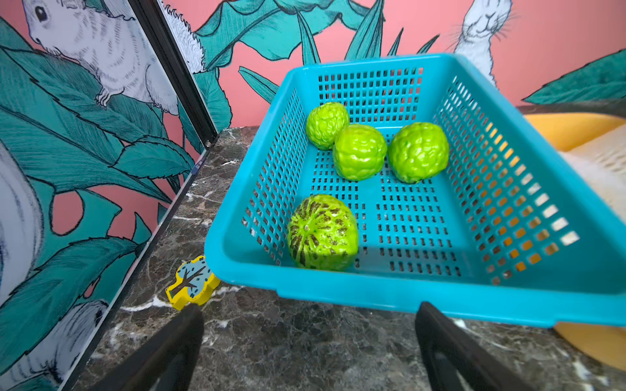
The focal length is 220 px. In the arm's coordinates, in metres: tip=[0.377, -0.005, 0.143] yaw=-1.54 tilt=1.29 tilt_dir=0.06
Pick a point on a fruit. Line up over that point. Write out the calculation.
Fruit: at (322, 232)
Where the gripper would land: (325, 373)
Gap right in the picture ≈ 0.006 m
Gap up in the picture ≈ 0.081 m
Picture right, in the arm's axes = (cos(yaw), sin(yaw)) = (cos(-1.54), sin(-1.54)) = (0.031, -1.000)
Picture up, in the arm's axes = (-sin(yaw), cos(yaw)) = (1.000, 0.031)
Move = gap right × picture right + gap up × picture up = 0.006 × (0.031, -1.000) + 0.081 × (1.000, 0.031) = (0.081, -0.003) m
New position = tip + move = (0.377, -0.005) + (0.081, -0.003) = (0.458, -0.008) m
Distance to move = √(0.081² + (-0.003)²) = 0.081 m
Lined up before moving (within 0.02 m)? 0.081 ≥ 0.02, so no
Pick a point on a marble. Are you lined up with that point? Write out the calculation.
Marble: at (275, 342)
Where the gripper would land: (325, 373)
Gap right in the picture ≈ -0.045 m
Gap up in the picture ≈ 0.021 m
Picture right, in the arm's axes = (cos(yaw), sin(yaw)) = (cos(-1.54), sin(-1.54)) = (0.031, -1.000)
Picture up, in the arm's axes = (-sin(yaw), cos(yaw)) = (1.000, 0.031)
Move = gap right × picture right + gap up × picture up = -0.045 × (0.031, -1.000) + 0.021 × (1.000, 0.031) = (0.020, 0.046) m
New position = tip + move = (0.377, -0.005) + (0.020, 0.046) = (0.397, 0.041) m
Distance to move = √(0.020² + 0.046²) = 0.050 m
Lined up (within 0.02 m)? 0.050 ≥ 0.02, so no
